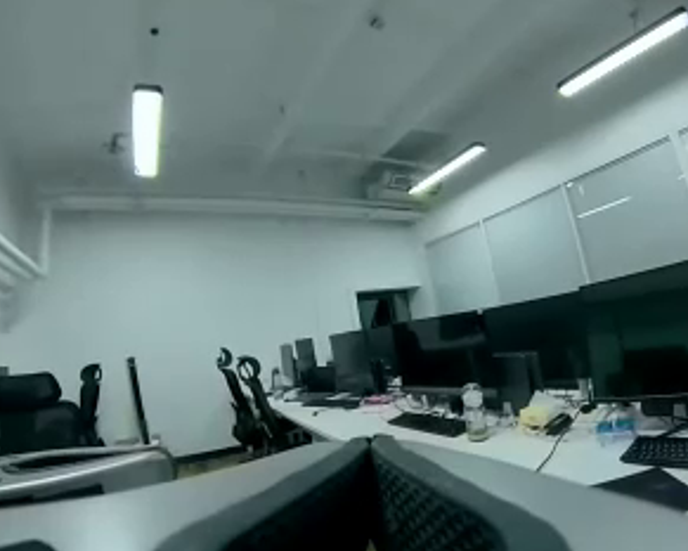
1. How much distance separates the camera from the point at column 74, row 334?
Its depth is about 325.3 cm.
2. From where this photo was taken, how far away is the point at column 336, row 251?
I'd say 482.7 cm.
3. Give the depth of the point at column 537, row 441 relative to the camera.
Its depth is about 98.1 cm.
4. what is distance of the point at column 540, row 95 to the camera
Roughly 334.3 cm.
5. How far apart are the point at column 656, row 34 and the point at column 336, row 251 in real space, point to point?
Estimated: 414.8 cm.
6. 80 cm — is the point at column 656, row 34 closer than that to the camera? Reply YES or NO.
NO.
